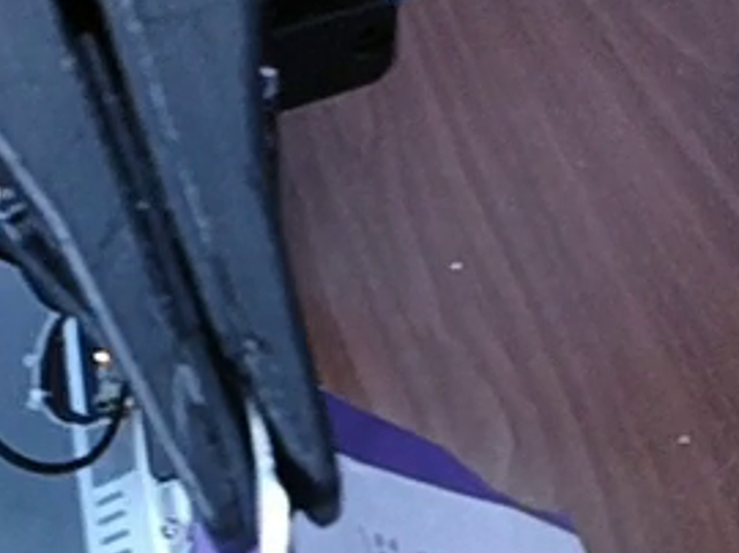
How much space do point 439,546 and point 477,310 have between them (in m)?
0.268

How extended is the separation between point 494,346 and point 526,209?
0.243 ft

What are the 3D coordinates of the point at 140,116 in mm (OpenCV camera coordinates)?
(-23, -16, 92)

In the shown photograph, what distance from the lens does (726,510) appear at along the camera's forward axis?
0.350 m

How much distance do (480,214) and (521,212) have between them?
0.83 inches

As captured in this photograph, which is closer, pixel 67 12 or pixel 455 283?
pixel 67 12

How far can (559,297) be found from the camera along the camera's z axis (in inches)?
16.79

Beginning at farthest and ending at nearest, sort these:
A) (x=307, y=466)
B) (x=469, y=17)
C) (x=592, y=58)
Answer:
(x=469, y=17) → (x=592, y=58) → (x=307, y=466)

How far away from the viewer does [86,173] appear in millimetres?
88

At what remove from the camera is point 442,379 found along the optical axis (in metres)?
0.430

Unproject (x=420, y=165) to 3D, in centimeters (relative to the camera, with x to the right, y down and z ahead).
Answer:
(2.7, -5.9, 49.4)

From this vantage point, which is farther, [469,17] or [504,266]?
[469,17]

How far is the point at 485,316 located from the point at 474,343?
0.015 m

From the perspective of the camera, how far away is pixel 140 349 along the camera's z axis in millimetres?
87

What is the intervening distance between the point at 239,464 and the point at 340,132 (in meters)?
0.452

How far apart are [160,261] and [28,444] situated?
1.510ft

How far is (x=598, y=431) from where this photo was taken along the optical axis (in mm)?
388

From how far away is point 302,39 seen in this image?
0.145 m

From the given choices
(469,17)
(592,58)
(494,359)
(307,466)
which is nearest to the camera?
(307,466)

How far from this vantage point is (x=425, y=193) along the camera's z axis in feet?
1.590

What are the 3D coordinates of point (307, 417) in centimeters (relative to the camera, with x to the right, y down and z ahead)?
(-0.6, 1.4, 8.9)

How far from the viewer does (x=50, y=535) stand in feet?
1.536
